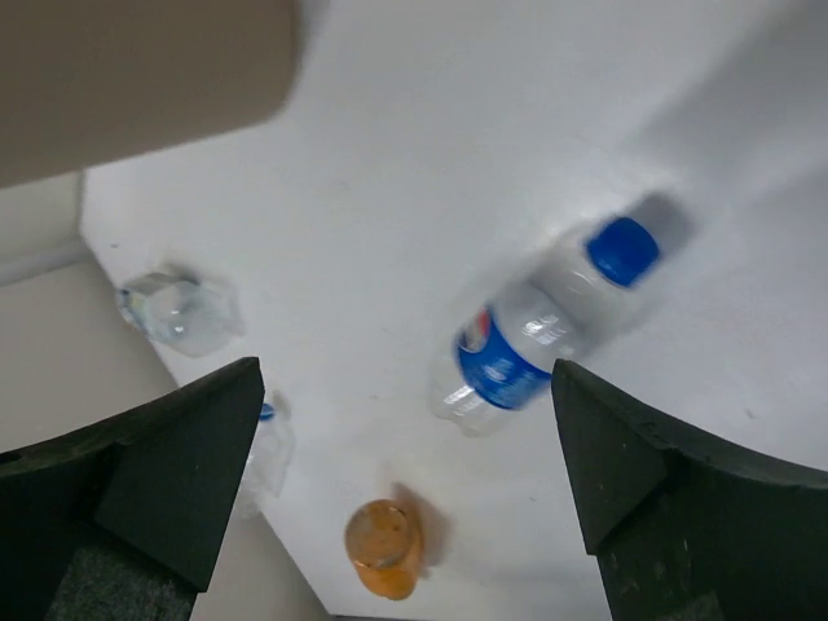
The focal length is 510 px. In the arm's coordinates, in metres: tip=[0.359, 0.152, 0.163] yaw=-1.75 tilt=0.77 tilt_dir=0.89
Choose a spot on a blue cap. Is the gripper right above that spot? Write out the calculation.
Blue cap: pixel (622, 251)
Going straight down, the gripper lands at: (588, 246)
Offset right in the image ≈ 0.015 m
Offset up in the image ≈ 0.002 m
Image right, in the arm's axes = (cos(yaw), sin(yaw)) = (cos(-1.75), sin(-1.75)) = (-0.178, -0.984)
Image up, in the arm's axes = (-sin(yaw), cos(yaw)) = (0.984, -0.178)
Move = offset right × image right + offset up × image up = 0.015 × (-0.178, -0.984) + 0.002 × (0.984, -0.178) = (-0.001, -0.015) m
New position = tip + move = (0.359, 0.152) + (-0.001, -0.015) = (0.358, 0.137) m
Distance to move = √((-0.001)² + (-0.015)²) = 0.015 m
Lined up (within 0.02 m)? 0.015 < 0.02, so yes
